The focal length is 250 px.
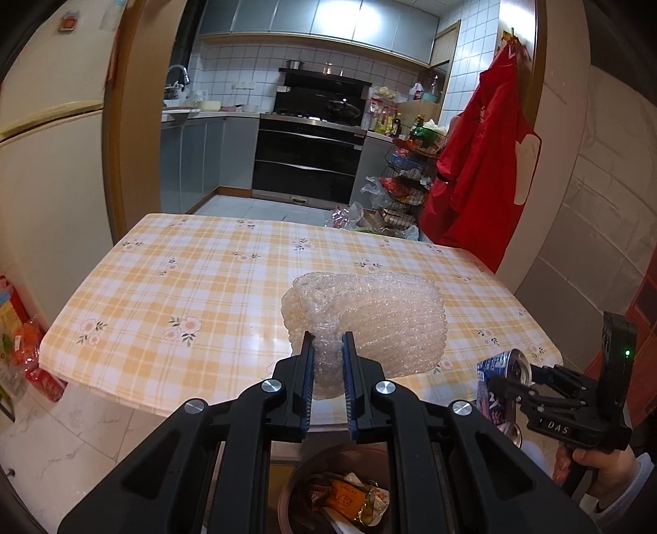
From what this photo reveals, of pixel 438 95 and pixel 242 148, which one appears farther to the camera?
pixel 242 148

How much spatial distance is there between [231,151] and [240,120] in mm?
286

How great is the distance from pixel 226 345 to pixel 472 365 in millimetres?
448

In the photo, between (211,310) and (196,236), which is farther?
(196,236)

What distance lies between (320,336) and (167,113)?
142.1 centimetres

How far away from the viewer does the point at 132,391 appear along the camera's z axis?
243mm

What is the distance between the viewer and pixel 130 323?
0.329 m

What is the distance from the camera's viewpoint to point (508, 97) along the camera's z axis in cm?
55.1

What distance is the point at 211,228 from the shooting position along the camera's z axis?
0.640 m

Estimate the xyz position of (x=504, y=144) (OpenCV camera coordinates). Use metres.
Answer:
(0.629, -0.456, 0.644)

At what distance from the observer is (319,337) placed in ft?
0.408

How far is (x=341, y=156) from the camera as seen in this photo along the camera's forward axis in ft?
6.523

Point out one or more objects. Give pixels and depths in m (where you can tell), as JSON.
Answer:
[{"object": "round trash bin", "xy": [333, 497]}, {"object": "can", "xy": [490, 369], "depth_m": 0.197}, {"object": "red apron", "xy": [480, 172], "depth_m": 0.716}, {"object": "yellow checked cloth", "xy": [230, 288], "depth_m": 0.465}, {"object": "wire rack", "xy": [407, 185]}]

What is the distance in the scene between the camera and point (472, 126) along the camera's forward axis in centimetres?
71.1

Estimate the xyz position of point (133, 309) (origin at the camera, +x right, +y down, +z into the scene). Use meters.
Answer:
(-0.347, 0.066, 0.353)

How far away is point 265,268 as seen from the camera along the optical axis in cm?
54.0

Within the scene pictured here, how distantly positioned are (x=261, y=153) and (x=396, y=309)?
2175 millimetres

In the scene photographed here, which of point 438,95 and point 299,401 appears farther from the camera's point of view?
point 438,95
